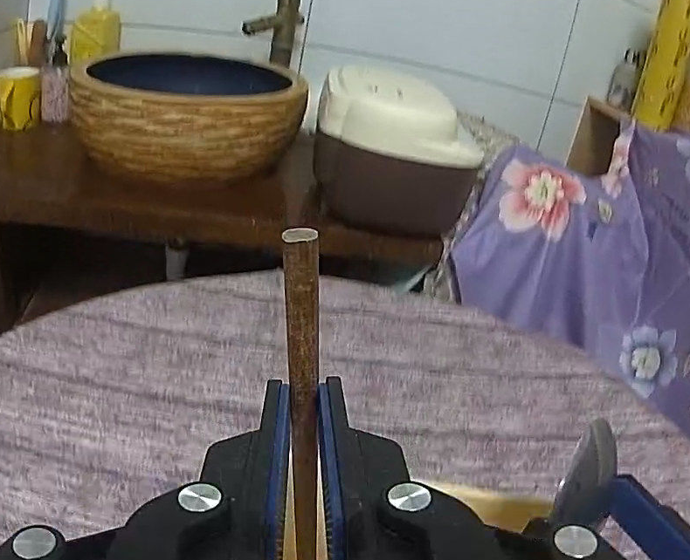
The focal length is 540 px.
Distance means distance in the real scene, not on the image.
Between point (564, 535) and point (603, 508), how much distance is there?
0.399ft

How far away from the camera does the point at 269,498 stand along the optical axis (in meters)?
0.081

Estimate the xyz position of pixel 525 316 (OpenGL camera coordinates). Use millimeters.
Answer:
(266, -54, -757)

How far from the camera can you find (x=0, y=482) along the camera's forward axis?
293 mm

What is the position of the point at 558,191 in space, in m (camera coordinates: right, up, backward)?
(0.323, 0.130, -0.754)

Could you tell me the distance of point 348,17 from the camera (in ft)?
3.275

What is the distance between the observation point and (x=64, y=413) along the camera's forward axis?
0.363 metres

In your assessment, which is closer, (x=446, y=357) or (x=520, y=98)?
(x=446, y=357)

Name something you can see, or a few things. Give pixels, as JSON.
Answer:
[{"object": "brown wooden chopstick", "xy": [300, 318]}]

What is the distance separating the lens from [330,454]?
0.310 ft

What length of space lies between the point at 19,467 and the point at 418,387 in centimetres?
34.1

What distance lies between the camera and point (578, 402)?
1.627ft

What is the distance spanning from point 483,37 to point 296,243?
3.706 ft

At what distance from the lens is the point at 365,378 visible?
479 mm

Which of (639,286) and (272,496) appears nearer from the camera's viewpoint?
(272,496)

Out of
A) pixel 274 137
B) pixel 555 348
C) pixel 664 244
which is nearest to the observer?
pixel 555 348

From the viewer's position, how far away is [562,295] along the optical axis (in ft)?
2.521

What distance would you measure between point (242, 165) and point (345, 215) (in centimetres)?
16.3
